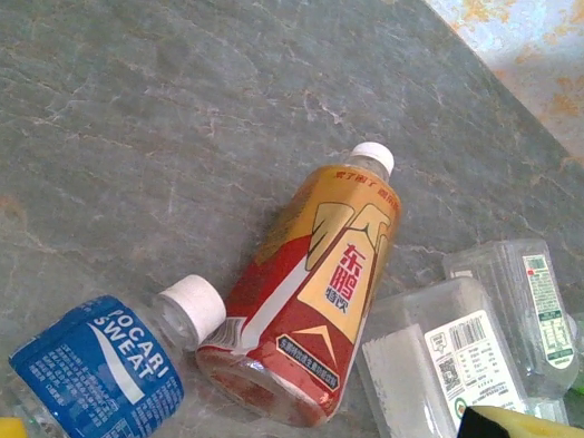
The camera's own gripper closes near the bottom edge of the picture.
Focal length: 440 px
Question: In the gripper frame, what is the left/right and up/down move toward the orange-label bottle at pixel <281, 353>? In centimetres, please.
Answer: Right 1.8 centimetres, down 4.6 centimetres.

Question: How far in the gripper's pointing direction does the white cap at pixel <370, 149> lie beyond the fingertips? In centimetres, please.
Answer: Approx. 22.2 centimetres.

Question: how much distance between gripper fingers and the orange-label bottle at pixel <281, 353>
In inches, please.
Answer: Approx. 4.0 inches.

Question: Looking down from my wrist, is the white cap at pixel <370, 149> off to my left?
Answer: No.

